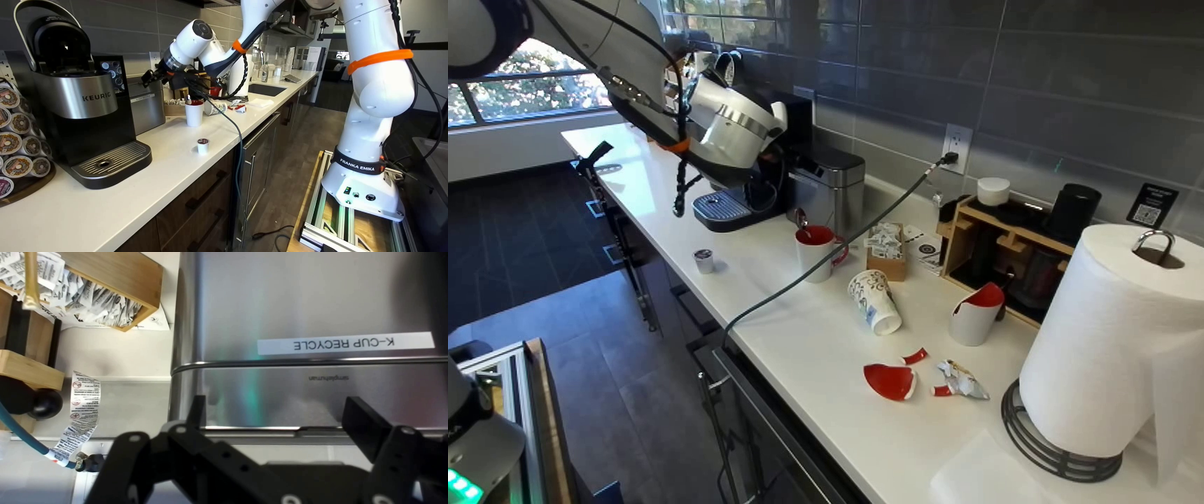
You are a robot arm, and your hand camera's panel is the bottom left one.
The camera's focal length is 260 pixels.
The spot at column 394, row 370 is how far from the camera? 176 millimeters
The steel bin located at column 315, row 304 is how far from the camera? 195 millimeters
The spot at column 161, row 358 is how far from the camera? 449 millimeters
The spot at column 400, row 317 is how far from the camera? 186 millimeters
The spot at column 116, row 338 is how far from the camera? 458 millimeters
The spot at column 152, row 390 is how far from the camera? 440 millimeters
